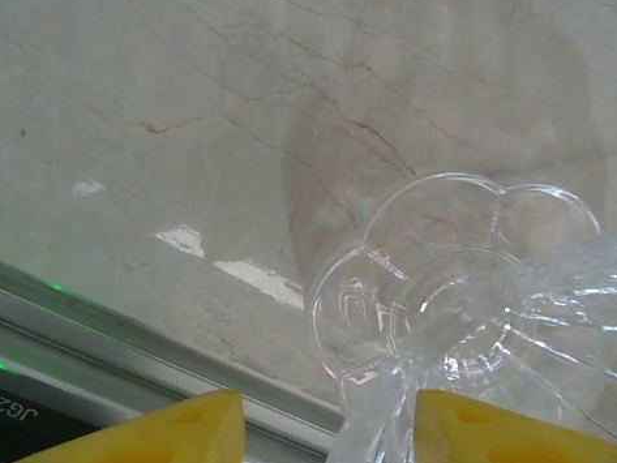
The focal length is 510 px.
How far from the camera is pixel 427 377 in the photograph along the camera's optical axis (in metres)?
0.167

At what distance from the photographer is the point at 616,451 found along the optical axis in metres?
0.066

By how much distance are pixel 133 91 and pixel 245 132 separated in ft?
0.104

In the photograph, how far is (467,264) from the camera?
6.26 inches

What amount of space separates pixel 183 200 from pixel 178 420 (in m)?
0.081

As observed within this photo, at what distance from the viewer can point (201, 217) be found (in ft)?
0.491

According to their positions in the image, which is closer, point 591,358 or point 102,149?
point 102,149

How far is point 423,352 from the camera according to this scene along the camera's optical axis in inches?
6.52

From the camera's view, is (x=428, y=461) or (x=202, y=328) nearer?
(x=428, y=461)

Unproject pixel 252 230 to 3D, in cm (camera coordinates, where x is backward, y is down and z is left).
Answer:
(-15.2, 0.0, 1.6)

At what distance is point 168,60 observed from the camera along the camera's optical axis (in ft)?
0.449

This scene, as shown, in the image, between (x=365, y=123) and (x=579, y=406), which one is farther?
(x=579, y=406)

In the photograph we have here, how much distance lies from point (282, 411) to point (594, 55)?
146 millimetres

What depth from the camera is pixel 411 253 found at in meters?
0.157

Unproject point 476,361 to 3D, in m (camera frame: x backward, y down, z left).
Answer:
(-0.168, 0.043, -0.056)

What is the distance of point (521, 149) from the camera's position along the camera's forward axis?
150 mm

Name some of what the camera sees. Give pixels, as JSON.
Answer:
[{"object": "fluted clear dripper", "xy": [543, 341]}]
